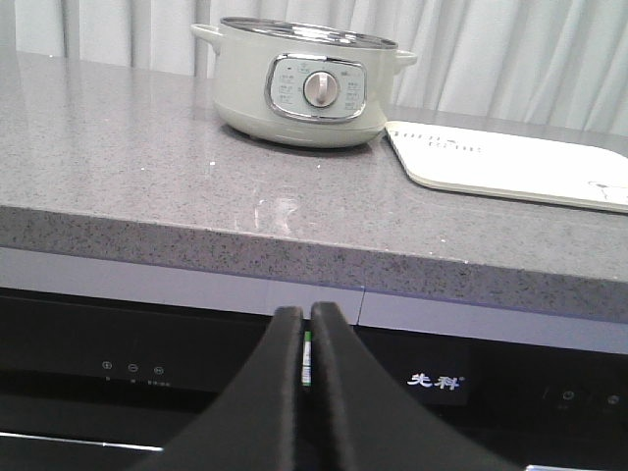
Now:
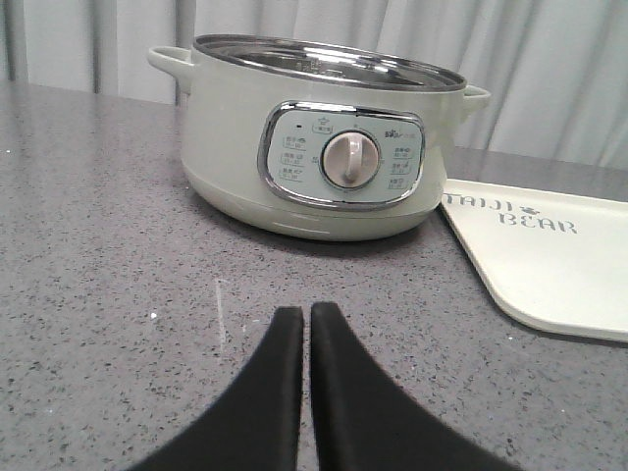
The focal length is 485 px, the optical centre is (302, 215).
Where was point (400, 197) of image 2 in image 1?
[353, 115]
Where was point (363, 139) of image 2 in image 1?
[328, 76]
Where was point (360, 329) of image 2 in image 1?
[326, 183]
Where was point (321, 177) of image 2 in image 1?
[303, 100]
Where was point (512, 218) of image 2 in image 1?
[437, 144]
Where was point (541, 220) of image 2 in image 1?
[457, 145]
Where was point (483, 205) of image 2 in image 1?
[419, 137]
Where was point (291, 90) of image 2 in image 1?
[285, 47]
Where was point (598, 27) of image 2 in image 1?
[516, 13]
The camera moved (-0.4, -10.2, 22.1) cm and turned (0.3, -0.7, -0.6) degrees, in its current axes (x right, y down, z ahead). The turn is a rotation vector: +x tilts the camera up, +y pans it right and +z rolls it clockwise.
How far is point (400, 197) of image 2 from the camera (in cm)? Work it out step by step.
In image 1: (353, 115)
Lens distortion: small
Without the rotation = (353, 115) rotated by (-0.3, 0.7, 0.6) degrees = (360, 118)
Parallax in y = 118 - 197 = -79 px
Pixels from centre = 118 - 215 = -97 px
Depth = (focal length * move down - pixels from centre * move ahead) / parallax = (485 * (-10.2) - (-97) * 22.1) / (-79) = (-4947 - (-2143.7)) / (-79) = -2803.3 / (-79) = 35.5 cm
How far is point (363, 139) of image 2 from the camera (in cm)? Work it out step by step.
In image 1: (328, 76)
Lens distortion: small
Without the rotation = (328, 76) rotated by (-0.3, 0.7, 0.6) degrees = (335, 79)
Parallax in y = 79 - 139 = -60 px
Pixels from centre = 79 - 215 = -136 px
Depth = (focal length * move down - pixels from centre * move ahead) / parallax = (485 * (-10.2) - (-136) * 22.1) / (-60) = (-4947 - (-3005.6)) / (-60) = -1941.4 / (-60) = 32.4 cm
